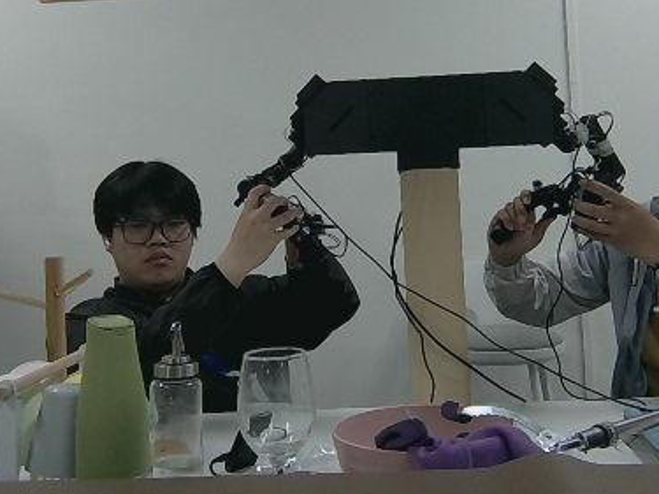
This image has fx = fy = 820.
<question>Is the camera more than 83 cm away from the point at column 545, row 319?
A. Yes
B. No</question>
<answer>A. Yes</answer>
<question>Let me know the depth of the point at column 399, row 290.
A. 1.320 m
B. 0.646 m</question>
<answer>A. 1.320 m</answer>
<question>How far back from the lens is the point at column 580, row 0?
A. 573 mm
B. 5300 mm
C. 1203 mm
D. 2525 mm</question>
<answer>D. 2525 mm</answer>
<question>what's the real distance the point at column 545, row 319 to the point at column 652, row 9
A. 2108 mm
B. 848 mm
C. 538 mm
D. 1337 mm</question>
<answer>D. 1337 mm</answer>
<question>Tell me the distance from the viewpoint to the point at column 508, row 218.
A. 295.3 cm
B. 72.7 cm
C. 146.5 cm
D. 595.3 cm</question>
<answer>C. 146.5 cm</answer>
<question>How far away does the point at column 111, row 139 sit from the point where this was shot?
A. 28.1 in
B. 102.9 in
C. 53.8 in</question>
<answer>B. 102.9 in</answer>
